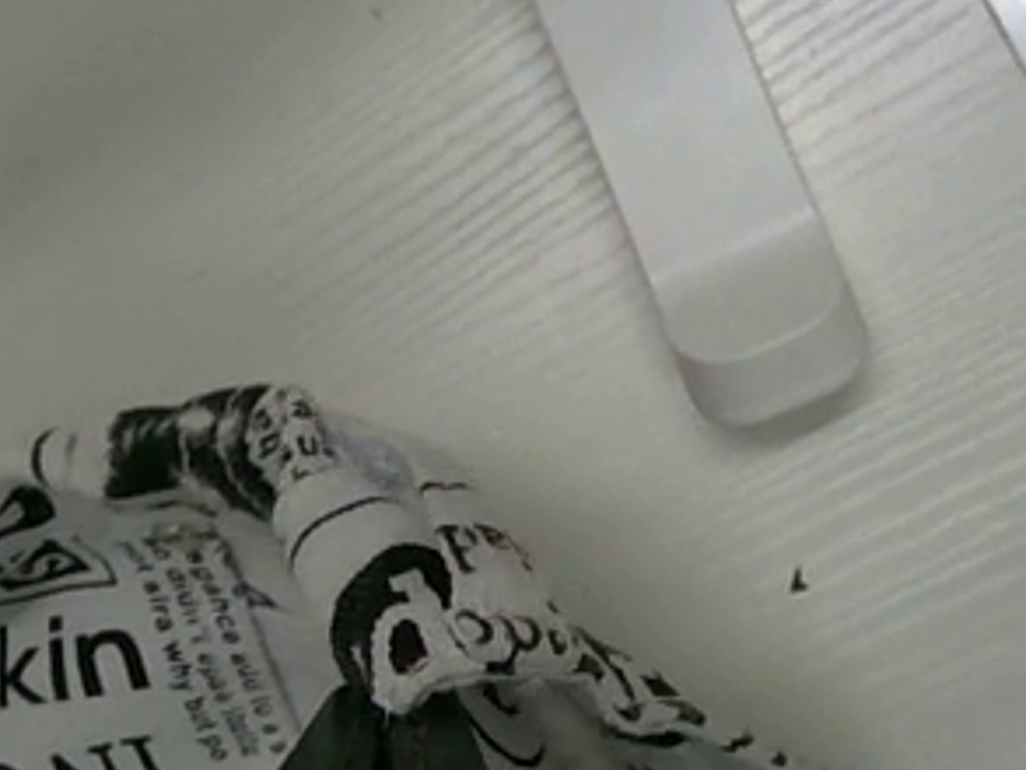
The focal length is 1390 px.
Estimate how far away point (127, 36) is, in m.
0.258
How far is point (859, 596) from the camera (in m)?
0.238
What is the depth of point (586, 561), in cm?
24.8
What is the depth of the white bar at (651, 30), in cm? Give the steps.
Real span: about 2.8 cm
Opposite edges: (561, 67), (726, 0)
Span in pixels = sqrt((726 - 561)^2 + (67 - 0)^2) = 178 px
Depth = focal length * real span / span in pixels = 1390 * 2.8 / 178 = 21.9 cm
